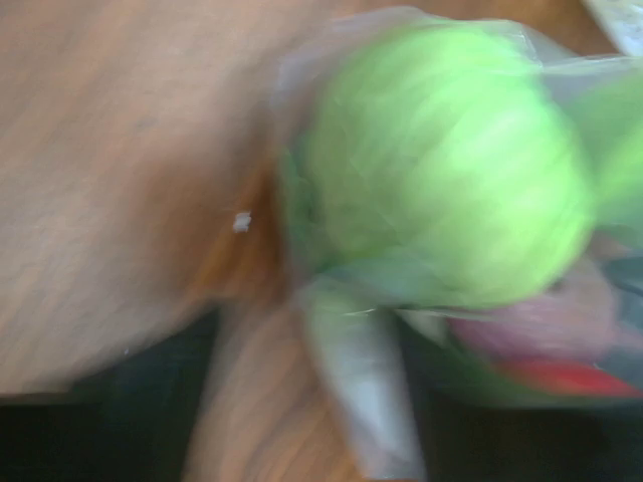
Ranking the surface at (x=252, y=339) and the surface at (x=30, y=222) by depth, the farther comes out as the surface at (x=252, y=339).
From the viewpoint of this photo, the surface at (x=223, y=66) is 155 mm away.
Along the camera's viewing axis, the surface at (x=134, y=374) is 80 mm out.
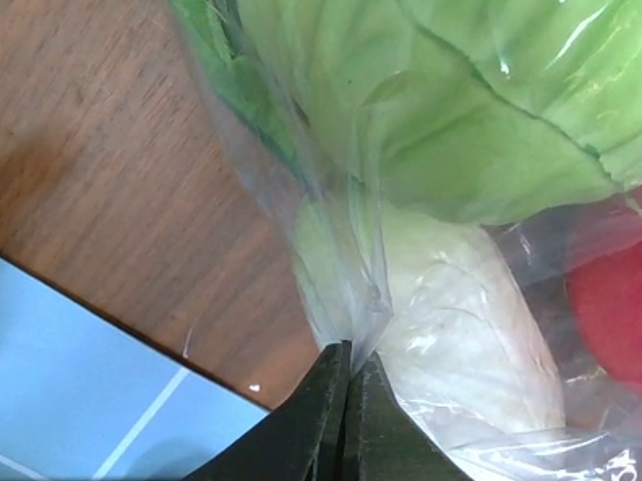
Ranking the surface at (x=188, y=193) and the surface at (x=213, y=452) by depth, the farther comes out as the surface at (x=213, y=452).
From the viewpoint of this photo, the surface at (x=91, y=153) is 188 mm away.
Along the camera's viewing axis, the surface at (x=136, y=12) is 173 mm out.
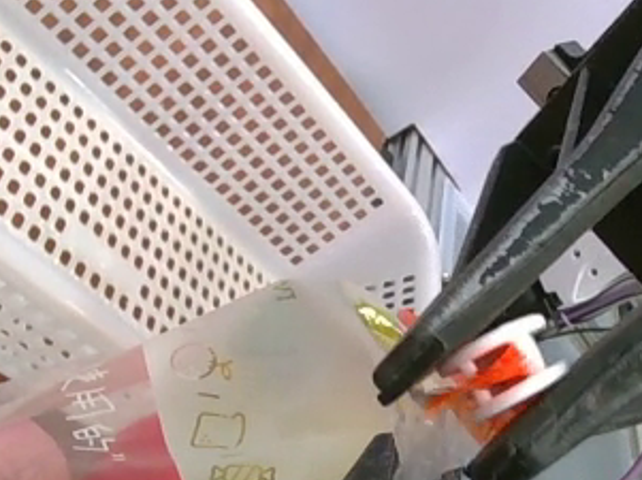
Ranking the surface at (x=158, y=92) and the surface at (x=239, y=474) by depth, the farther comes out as the surface at (x=158, y=92).
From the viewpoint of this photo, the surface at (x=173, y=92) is 522 mm away.
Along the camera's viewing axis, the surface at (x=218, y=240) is 557 mm out.
